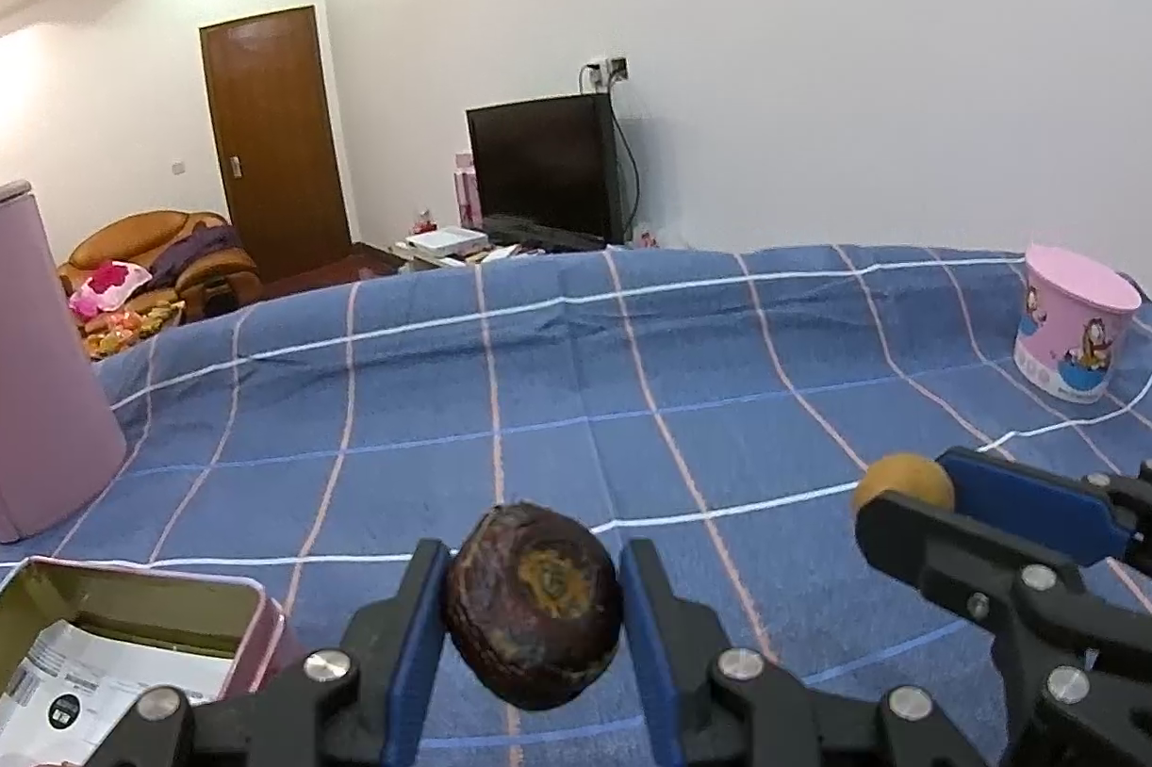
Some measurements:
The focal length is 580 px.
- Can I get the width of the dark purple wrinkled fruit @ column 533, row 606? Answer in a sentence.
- The dark purple wrinkled fruit @ column 533, row 606 is roughly 1.4 inches across.
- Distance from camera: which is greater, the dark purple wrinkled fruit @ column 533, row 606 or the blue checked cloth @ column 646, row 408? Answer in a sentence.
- Of the dark purple wrinkled fruit @ column 533, row 606 and the blue checked cloth @ column 646, row 408, the more remote from the camera is the blue checked cloth.
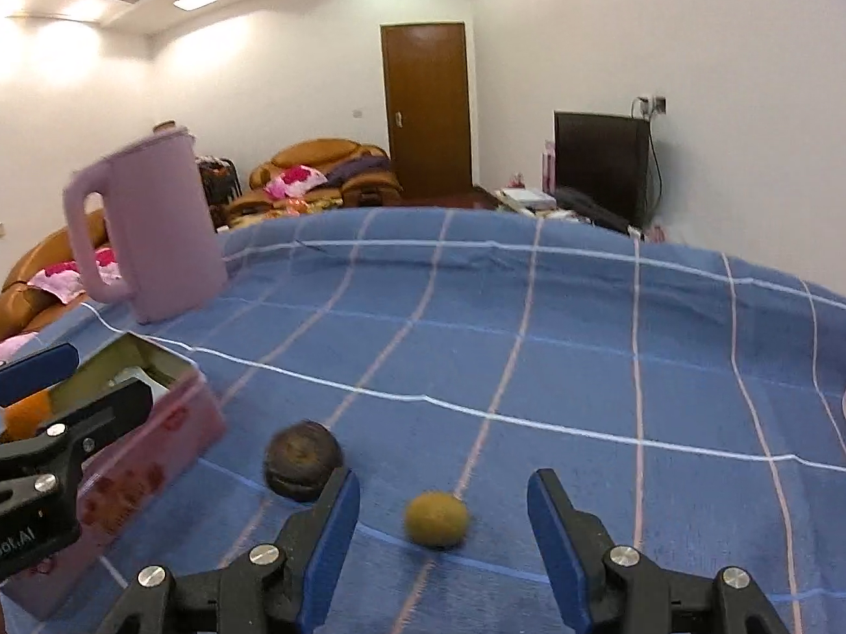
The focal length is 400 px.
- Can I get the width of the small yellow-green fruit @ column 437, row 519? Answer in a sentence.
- The small yellow-green fruit @ column 437, row 519 is roughly 1.1 inches across.
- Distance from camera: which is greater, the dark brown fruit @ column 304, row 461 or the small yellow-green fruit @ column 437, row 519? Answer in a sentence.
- Of the dark brown fruit @ column 304, row 461 and the small yellow-green fruit @ column 437, row 519, the more remote from the camera is the dark brown fruit.
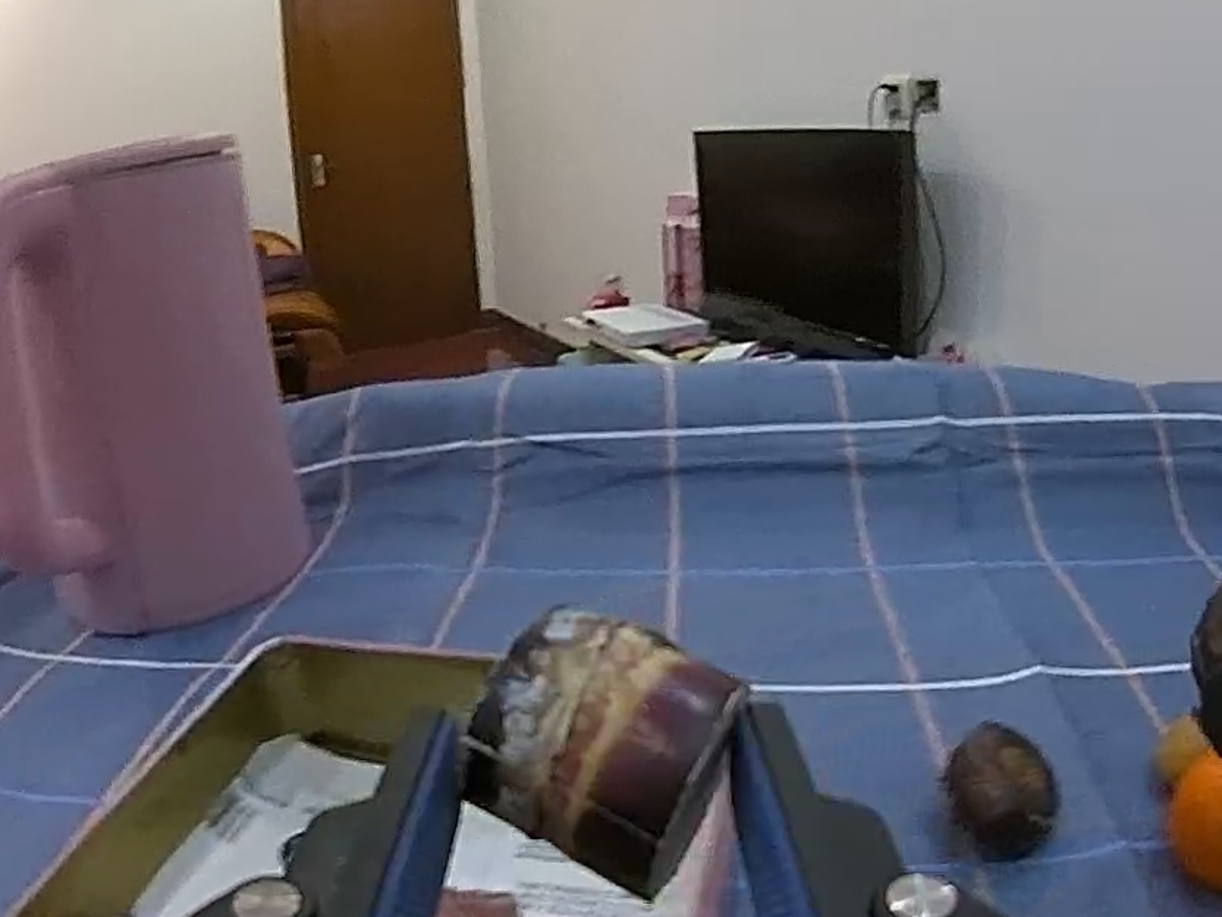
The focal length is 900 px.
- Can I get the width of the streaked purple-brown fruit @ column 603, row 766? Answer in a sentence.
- The streaked purple-brown fruit @ column 603, row 766 is roughly 1.2 inches across.
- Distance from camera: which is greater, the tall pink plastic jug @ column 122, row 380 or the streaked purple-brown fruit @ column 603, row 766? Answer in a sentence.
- Of the tall pink plastic jug @ column 122, row 380 and the streaked purple-brown fruit @ column 603, row 766, the more remote from the camera is the tall pink plastic jug.
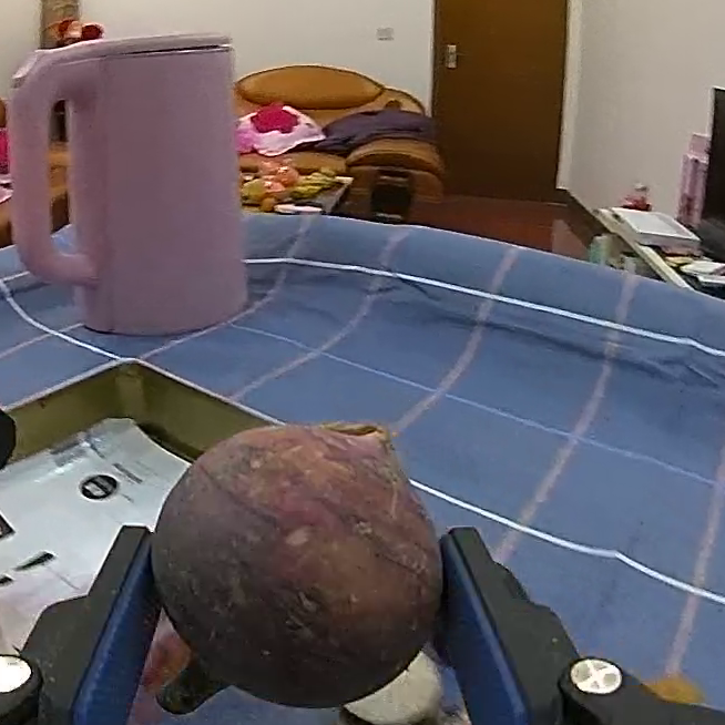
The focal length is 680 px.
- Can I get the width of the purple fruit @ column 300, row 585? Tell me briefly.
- The purple fruit @ column 300, row 585 is roughly 1.8 inches across.
